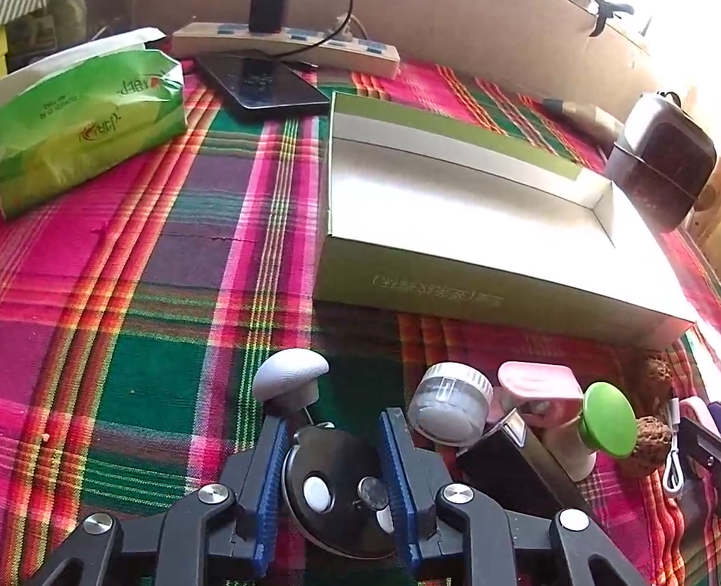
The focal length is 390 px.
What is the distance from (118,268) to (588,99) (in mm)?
737

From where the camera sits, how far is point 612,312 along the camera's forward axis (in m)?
0.171

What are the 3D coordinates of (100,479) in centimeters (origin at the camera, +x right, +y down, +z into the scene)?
(-8.5, 6.0, 9.5)

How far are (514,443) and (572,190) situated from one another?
25.4 cm

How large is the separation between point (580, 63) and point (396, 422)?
0.688 metres

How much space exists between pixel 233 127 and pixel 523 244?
0.683ft

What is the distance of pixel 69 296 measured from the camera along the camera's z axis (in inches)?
5.22

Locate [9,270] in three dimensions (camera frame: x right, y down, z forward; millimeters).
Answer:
(-169, -15, 130)

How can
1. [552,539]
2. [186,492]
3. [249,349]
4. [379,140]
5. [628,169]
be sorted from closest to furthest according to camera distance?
[552,539] → [186,492] → [249,349] → [379,140] → [628,169]

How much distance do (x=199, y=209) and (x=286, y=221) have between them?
0.045 m

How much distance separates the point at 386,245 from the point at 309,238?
2.29 inches

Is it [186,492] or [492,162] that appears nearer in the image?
[186,492]

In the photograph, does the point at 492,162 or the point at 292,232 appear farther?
the point at 492,162

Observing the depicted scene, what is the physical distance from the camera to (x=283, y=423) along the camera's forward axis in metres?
0.107

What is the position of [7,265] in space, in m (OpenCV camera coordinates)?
(-0.173, -0.018, 0.132)

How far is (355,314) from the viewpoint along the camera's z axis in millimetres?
161

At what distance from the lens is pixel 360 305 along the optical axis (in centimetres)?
16.3

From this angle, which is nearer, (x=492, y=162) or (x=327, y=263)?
(x=327, y=263)

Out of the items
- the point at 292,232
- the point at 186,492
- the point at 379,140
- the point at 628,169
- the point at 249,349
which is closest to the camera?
the point at 186,492

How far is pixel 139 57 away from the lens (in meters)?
0.186

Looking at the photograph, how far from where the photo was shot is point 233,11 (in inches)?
16.82

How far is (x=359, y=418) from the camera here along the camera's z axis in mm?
134

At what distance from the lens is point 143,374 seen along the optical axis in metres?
0.123
